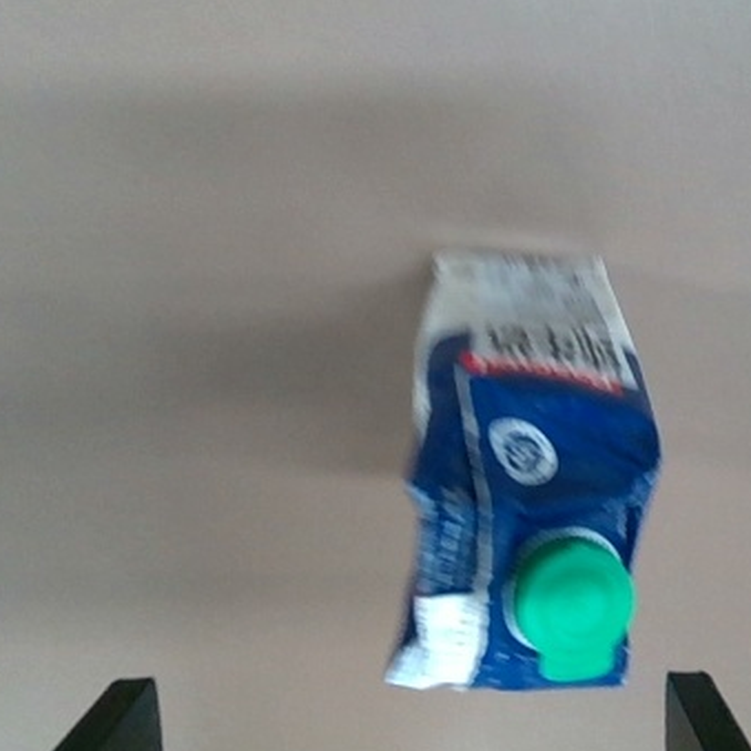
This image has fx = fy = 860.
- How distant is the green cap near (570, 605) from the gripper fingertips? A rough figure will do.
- about 0.06 m
